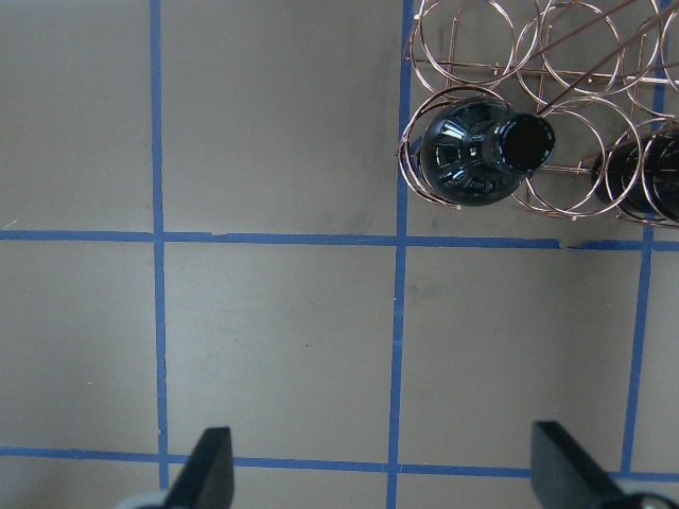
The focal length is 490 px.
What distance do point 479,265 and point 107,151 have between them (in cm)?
38.9

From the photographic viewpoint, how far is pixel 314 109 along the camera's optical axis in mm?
481

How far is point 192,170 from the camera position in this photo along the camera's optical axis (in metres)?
0.493

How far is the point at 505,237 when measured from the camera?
19.17 inches

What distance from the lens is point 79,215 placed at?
1.654ft

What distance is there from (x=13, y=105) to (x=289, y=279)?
12.93 inches

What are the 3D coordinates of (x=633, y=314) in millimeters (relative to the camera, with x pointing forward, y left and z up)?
(489, -290, -59)

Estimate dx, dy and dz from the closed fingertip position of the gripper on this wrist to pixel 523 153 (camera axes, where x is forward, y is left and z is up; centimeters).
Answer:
(6.8, -7.2, 10.5)

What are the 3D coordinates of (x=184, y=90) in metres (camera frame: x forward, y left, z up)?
(0.485, 0.155, 0.161)

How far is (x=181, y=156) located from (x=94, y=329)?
204mm

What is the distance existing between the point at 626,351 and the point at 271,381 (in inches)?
14.23

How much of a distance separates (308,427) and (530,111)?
389mm

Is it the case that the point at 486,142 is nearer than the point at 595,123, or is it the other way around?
the point at 486,142

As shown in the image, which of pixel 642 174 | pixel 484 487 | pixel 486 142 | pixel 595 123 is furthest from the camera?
pixel 484 487

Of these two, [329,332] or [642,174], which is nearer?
[642,174]

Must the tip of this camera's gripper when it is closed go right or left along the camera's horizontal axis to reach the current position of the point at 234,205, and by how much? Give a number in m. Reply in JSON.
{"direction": "left", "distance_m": 0.119}

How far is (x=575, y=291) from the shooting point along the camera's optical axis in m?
0.489

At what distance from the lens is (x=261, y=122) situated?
0.485 meters

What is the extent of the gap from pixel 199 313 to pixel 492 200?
321mm

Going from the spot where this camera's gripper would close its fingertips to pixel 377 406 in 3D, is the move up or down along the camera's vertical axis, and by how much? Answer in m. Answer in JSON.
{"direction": "down", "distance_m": 0.100}

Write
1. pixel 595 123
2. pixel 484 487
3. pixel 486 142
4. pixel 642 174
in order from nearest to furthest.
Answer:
pixel 486 142 < pixel 642 174 < pixel 595 123 < pixel 484 487

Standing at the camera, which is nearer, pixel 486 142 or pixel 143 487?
pixel 486 142

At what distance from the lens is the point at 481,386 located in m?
0.505

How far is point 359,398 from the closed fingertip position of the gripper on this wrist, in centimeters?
36.4

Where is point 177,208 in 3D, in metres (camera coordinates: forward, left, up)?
(0.498, 0.166, 0.047)

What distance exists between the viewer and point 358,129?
48.1 centimetres

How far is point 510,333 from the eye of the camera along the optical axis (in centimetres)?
49.7
